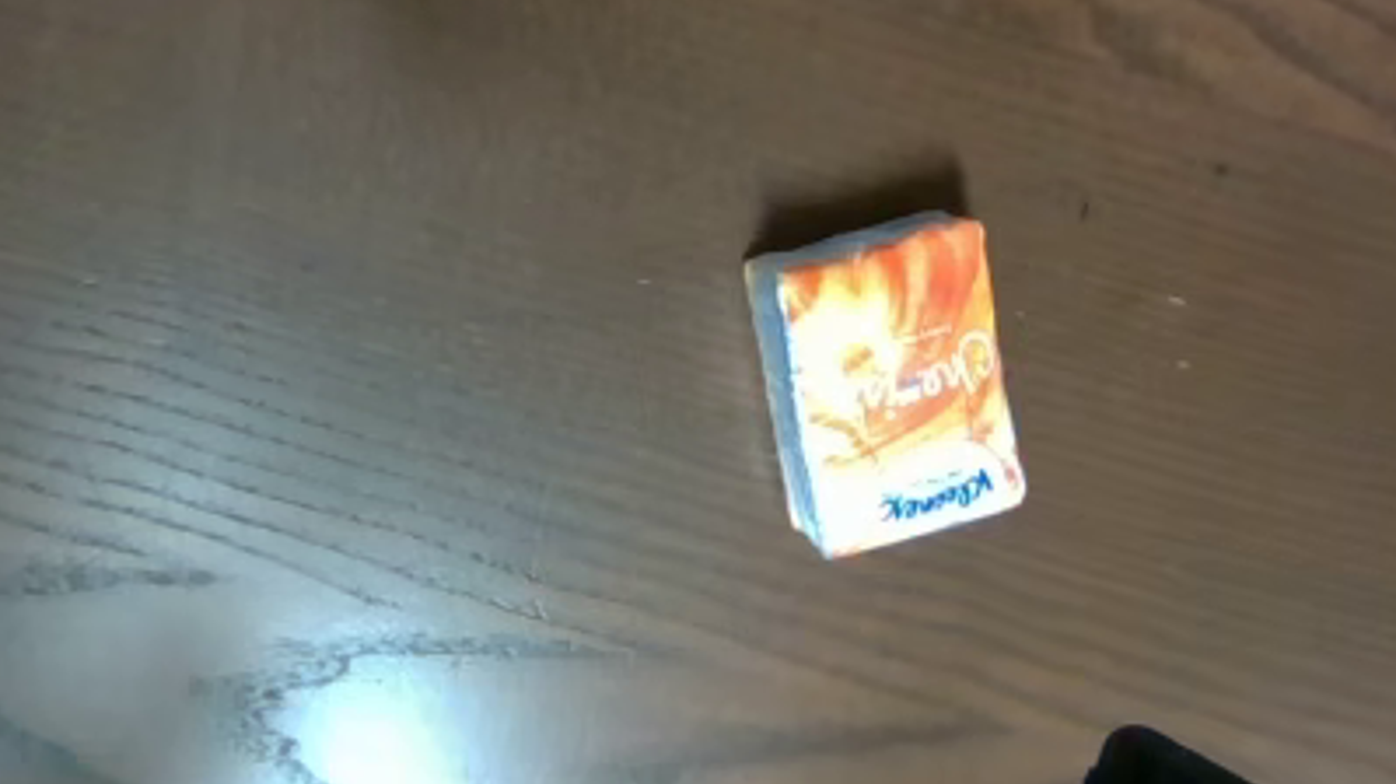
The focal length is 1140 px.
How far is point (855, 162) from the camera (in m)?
0.28
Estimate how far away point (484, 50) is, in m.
0.27
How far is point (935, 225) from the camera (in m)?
0.27
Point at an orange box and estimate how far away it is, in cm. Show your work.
Pixel: (869, 302)
Edge pixels: (859, 231), (917, 533)
Size in pixels = sqrt((917 - 859)^2 + (533 - 231)^2) = 308 px
Actual size ≈ 7.5 cm
Depth = focal length * actual size / size in pixels = 1140 * 7.5 / 308 = 27.8 cm
